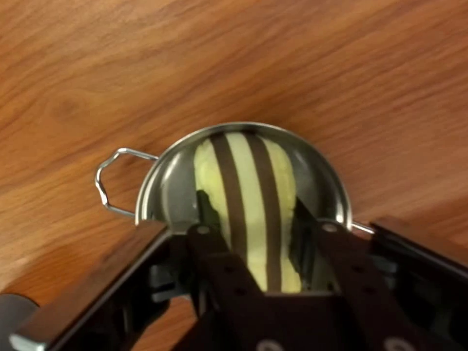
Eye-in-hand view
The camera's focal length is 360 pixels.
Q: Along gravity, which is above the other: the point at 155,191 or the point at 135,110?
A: point at 155,191
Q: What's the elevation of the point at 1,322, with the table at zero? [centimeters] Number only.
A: 2.6
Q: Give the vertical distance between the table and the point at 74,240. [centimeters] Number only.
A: 0.0
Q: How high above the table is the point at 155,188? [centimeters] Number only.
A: 2.6
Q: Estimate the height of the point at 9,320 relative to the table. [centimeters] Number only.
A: 2.3
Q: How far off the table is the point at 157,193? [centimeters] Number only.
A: 2.5
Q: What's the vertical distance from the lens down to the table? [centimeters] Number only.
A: 18.4
